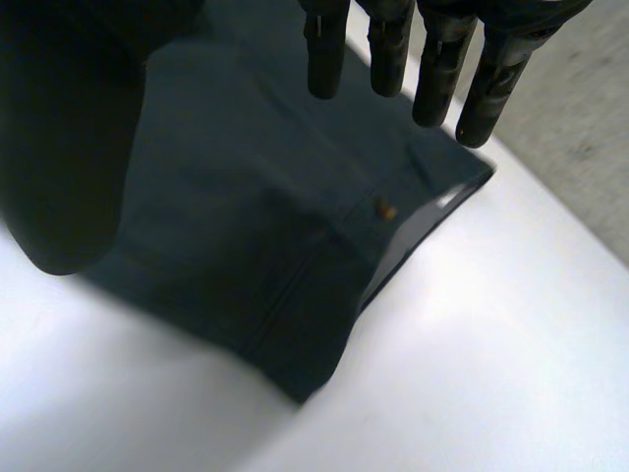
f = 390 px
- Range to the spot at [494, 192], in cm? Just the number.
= 48.8
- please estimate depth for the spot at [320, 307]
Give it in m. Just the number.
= 0.229
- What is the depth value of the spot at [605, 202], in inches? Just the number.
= 21.9
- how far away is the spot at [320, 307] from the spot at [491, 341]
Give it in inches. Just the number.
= 5.7
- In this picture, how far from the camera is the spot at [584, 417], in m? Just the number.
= 0.284
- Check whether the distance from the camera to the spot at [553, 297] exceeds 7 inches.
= Yes.
